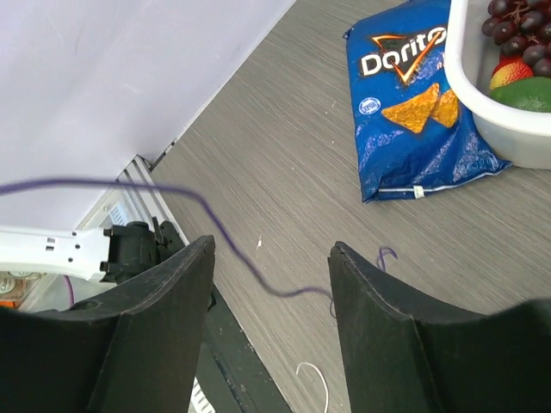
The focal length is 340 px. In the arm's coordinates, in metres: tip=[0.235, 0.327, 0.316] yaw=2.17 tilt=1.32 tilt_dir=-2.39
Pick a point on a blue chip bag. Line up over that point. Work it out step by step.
Blue chip bag: at (419, 144)
Spot straight below the gripper: (401, 311)
Error right in the image ≈ 0.053 m
Error up in the image ≈ 0.186 m
Image right, in the arm's axes = (cos(yaw), sin(yaw)) = (cos(2.17), sin(2.17)) = (-0.564, 0.826)
Image up, in the arm's axes = (-sin(yaw), cos(yaw)) = (-0.826, -0.564)
Move = error right * image right + error up * image up = 0.053 * (-0.564, 0.826) + 0.186 * (-0.826, -0.564) = (-0.184, -0.061) m
Target = tip + move = (0.235, 0.327) + (-0.184, -0.061) = (0.051, 0.266) m
Distance to move = sqrt((-0.184)^2 + (-0.061)^2) = 0.194 m
Lined up before the move (within 0.02 m)? 0.194 >= 0.02, so no
